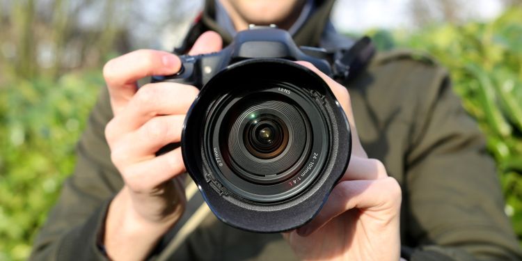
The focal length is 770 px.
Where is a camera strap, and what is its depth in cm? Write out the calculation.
Position in the image: (352, 59)
Edge pixels: (333, 76), (372, 42)
Size in pixels = sqrt((372 - 333)^2 + (76 - 42)^2) = 52 px
True size ≈ 4.6 cm
Depth = focal length * true size / size in pixels = 770 * 4.6 / 52 = 68.1 cm
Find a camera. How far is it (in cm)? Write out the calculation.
Position in the image: (262, 131)
Edge pixels: (243, 30), (282, 230)
Size in pixels = sqrt((282 - 243)^2 + (230 - 30)^2) = 204 px
True size ≈ 13.6 cm
Depth = focal length * true size / size in pixels = 770 * 13.6 / 204 = 51.3 cm
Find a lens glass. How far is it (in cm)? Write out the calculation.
Position in the image: (266, 136)
Edge pixels: (253, 155), (278, 117)
Size in pixels = sqrt((278 - 253)^2 + (155 - 117)^2) = 45 px
True size ≈ 3.1 cm
Depth = focal length * true size / size in pixels = 770 * 3.1 / 45 = 53.0 cm
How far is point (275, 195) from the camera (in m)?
0.514
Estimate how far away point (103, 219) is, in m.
0.609
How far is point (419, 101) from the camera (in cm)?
69.5
